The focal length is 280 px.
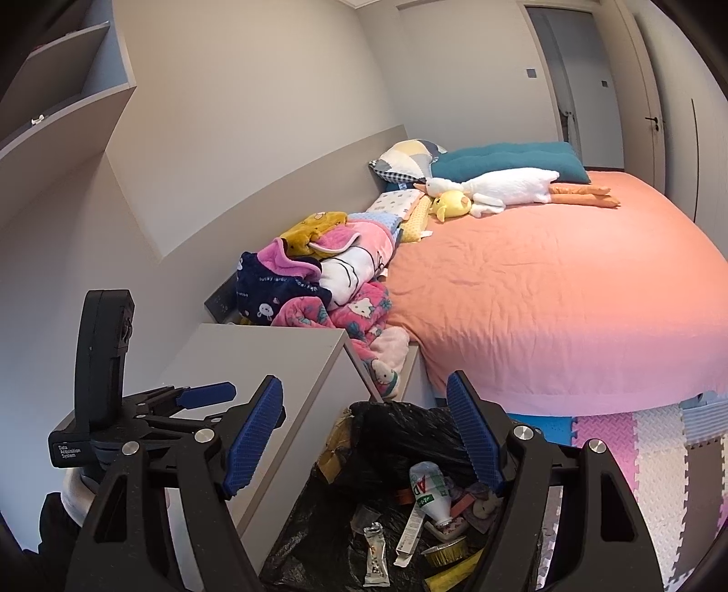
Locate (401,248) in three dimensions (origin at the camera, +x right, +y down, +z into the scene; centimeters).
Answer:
(16.3, -26.0, 122.7)

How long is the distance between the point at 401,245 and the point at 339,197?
1.357 ft

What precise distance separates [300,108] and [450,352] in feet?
4.068

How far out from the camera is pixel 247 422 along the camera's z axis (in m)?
0.082

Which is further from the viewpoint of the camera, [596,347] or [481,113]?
[481,113]

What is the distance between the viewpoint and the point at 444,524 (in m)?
0.361

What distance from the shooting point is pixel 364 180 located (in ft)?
5.215

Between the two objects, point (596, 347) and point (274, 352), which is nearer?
point (274, 352)

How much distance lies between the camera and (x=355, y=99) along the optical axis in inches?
60.16

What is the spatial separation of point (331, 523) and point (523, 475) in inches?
18.80

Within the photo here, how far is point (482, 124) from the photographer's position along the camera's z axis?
6.793ft

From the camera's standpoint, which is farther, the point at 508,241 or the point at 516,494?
the point at 508,241

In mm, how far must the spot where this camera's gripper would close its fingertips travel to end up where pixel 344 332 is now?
340

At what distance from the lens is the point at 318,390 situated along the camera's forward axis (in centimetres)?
40.1

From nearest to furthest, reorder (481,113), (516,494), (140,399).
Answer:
(516,494) < (140,399) < (481,113)

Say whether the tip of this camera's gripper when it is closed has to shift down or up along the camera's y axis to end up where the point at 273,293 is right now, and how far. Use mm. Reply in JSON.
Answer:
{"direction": "up", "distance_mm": 72}

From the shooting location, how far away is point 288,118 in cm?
100.0

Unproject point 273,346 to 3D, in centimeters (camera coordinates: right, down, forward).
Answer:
(-16.9, 7.3, 49.8)

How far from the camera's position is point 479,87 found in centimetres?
183.7

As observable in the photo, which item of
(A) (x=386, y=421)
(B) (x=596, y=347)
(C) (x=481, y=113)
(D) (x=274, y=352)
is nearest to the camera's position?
(A) (x=386, y=421)

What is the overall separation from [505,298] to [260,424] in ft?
2.768

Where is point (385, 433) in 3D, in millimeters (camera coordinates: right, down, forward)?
(36, 216, 446)

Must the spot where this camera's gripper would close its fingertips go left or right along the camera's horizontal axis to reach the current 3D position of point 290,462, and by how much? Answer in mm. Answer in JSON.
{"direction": "left", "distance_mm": 104}

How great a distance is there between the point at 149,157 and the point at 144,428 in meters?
0.783

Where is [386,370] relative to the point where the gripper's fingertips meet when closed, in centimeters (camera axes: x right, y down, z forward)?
(4.9, 11.0, 50.5)

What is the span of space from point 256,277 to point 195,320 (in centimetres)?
22.2

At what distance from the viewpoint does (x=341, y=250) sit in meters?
0.894
